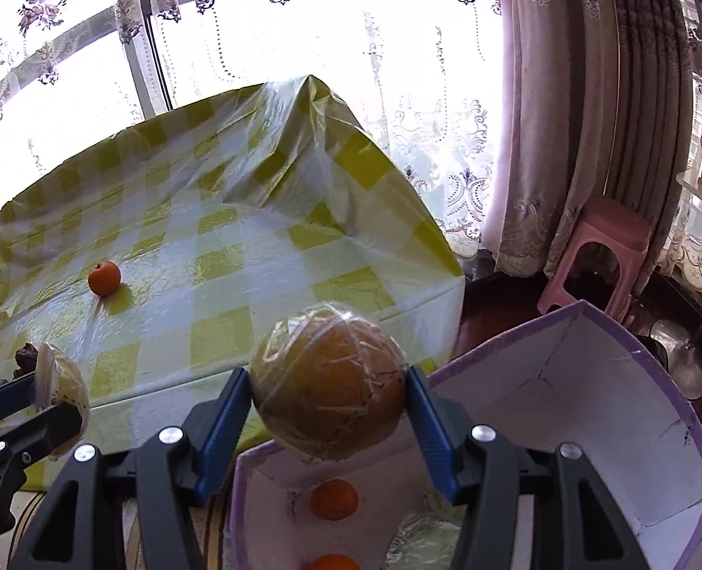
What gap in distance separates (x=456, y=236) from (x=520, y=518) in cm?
103.6

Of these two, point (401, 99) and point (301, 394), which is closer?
point (301, 394)

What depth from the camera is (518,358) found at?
236 millimetres

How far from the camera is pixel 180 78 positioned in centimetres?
50.0

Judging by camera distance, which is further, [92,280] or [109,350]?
[92,280]

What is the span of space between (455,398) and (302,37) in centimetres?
76.6

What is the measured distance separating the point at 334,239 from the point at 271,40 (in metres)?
0.563

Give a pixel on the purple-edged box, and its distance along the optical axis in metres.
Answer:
(586, 383), 0.235 metres

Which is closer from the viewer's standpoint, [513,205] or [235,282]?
[235,282]

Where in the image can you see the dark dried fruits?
[26,356]

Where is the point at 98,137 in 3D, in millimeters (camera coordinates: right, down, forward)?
(-612, -376, 526)

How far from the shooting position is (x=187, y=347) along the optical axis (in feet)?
0.766

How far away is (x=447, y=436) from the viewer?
7.5 centimetres

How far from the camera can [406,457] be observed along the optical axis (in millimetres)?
252

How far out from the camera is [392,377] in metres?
0.108

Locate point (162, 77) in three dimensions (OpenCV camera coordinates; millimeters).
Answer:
(-403, -466, 490)

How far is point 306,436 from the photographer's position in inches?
3.89

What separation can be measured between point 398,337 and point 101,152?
0.700 metres

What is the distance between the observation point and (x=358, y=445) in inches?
4.05
